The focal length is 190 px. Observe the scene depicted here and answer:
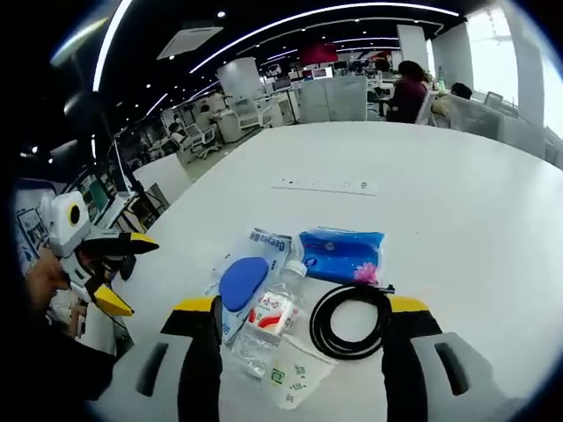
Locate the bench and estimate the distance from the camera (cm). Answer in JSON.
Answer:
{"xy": [457, 203], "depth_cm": 32.1}

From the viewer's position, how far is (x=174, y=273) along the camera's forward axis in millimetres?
369

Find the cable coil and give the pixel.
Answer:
(352, 318)

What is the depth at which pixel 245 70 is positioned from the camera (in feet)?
12.66

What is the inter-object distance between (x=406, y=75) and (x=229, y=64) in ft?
16.40

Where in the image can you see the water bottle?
(268, 320)

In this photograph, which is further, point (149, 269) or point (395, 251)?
point (149, 269)

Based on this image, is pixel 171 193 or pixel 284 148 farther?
pixel 171 193

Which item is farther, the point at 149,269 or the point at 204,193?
the point at 204,193

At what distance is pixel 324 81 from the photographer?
0.90 meters

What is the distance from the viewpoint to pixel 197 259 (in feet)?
1.28

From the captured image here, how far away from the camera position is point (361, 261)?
268mm

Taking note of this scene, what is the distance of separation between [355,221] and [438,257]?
18.4cm

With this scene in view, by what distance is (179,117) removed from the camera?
13.589 ft

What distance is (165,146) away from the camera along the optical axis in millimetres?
3912

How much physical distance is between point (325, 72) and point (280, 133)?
8.325ft

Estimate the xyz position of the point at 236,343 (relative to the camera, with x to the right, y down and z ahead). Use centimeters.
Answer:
(-9.9, 20.5, 23.2)

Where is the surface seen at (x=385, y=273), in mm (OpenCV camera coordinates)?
(142, 96, 268)

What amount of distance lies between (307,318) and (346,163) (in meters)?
0.45

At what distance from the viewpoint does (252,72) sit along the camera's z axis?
3.90 metres
